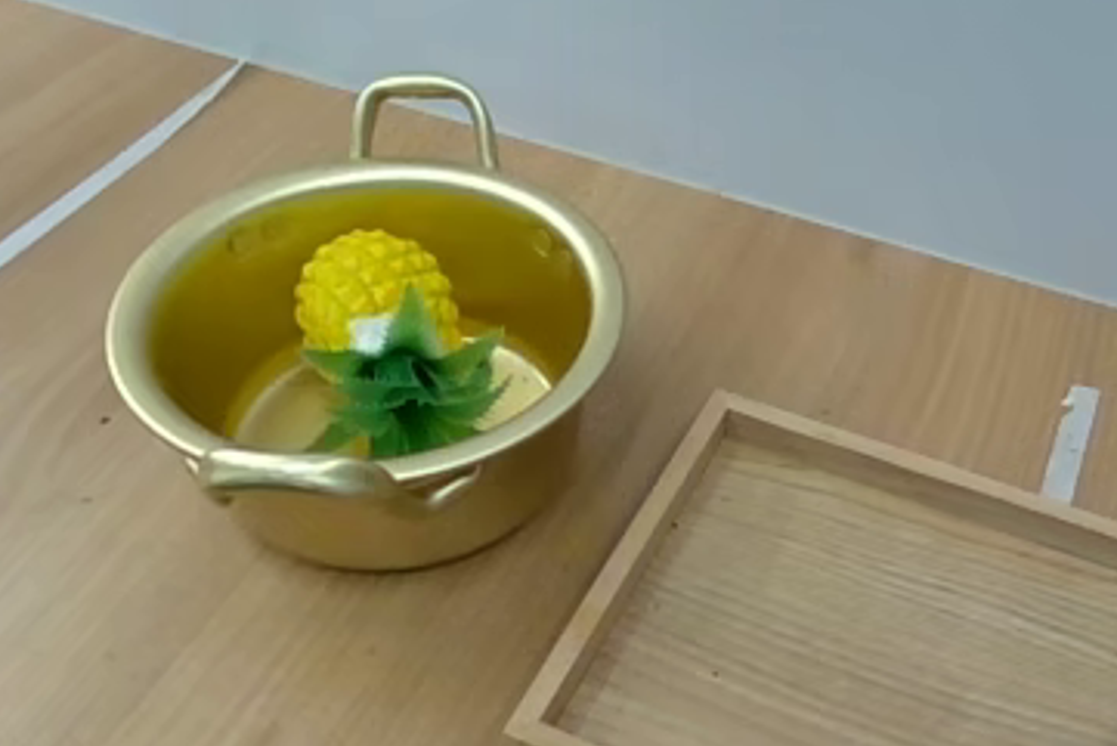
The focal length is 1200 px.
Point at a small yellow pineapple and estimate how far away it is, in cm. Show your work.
Position in the image: (360, 270)
Opposite edges: (298, 290), (450, 290)
Size in the image = 450 - 298 = 152 px
Real size ≈ 5.3 cm
Distance = focal length * real size / size in the image = 1200 * 5.3 / 152 = 41.8 cm
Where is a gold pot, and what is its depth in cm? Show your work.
Position in the image: (208, 363)
Opposite edges: (244, 185), (532, 509)
Size in the image = sqrt((532 - 244)^2 + (509 - 185)^2) = 433 px
Real size ≈ 16.0 cm
Distance = focal length * real size / size in the image = 1200 * 16.0 / 433 = 44.3 cm
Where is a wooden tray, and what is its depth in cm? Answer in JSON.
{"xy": [889, 670], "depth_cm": 38.6}
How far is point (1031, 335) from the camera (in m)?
0.515
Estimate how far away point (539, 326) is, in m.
0.463
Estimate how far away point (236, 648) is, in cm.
38.6
